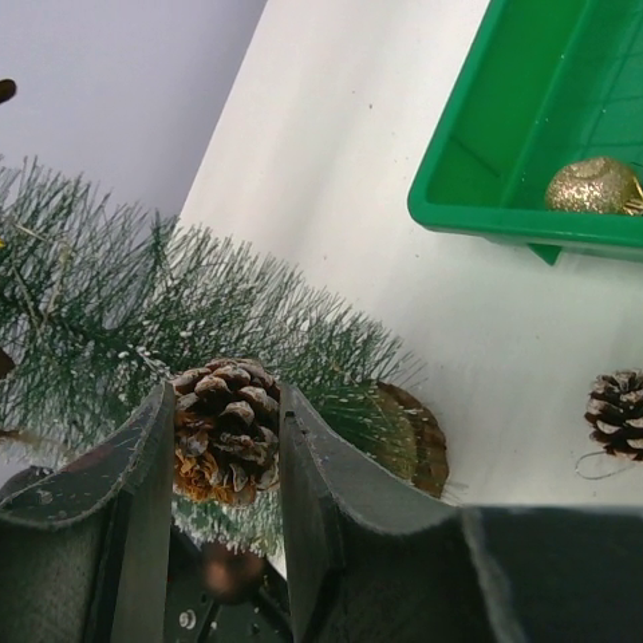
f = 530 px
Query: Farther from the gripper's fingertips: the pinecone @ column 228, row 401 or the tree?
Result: tree
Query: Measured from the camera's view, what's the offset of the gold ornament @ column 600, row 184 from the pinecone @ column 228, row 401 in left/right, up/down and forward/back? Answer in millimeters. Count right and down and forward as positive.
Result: (166, -84, 96)
